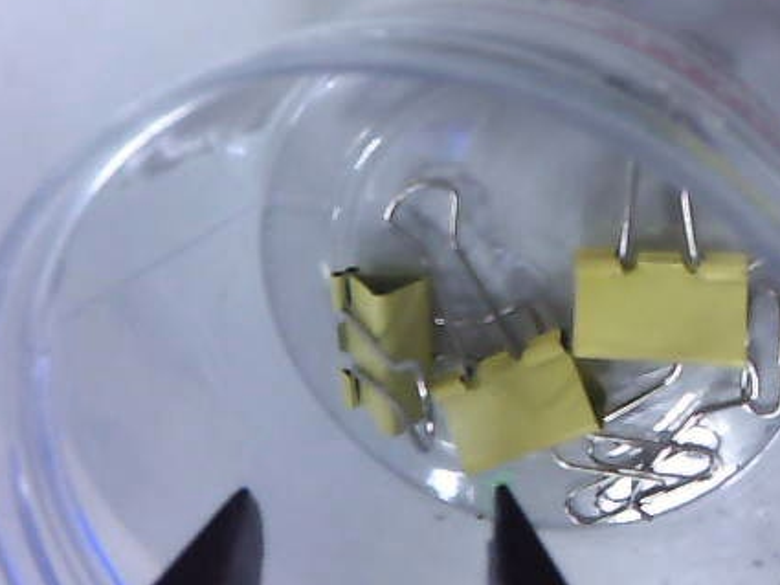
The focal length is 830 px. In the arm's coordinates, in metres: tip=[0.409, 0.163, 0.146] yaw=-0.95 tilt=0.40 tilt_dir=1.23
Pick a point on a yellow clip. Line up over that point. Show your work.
Yellow clip: pixel (527, 404)
Going straight down, the gripper lands at: (486, 319)
Gap right in the image ≈ 0.009 m
Gap up in the image ≈ -0.011 m
Image right, in the arm's axes = (cos(yaw), sin(yaw)) = (cos(-0.95), sin(-0.95)) = (0.582, -0.813)
Image up, in the arm's axes = (-sin(yaw), cos(yaw)) = (0.813, 0.582)
Move = gap right × image right + gap up × image up = 0.009 × (0.582, -0.813) + (-0.011) × (0.813, 0.582) = (-0.004, -0.014) m
Goal = tip + move = (0.409, 0.163) + (-0.004, -0.014) = (0.405, 0.149) m
Length of the move = √((-0.004)² + (-0.014)²) = 0.015 m
Lined up before the move (within 0.02 m)? 0.015 < 0.02, so yes
